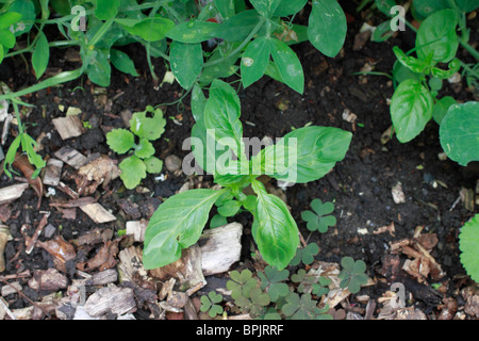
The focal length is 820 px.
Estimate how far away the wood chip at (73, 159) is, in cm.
52.6
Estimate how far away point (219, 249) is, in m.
0.51
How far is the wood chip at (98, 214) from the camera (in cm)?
51.8
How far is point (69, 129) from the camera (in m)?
0.53
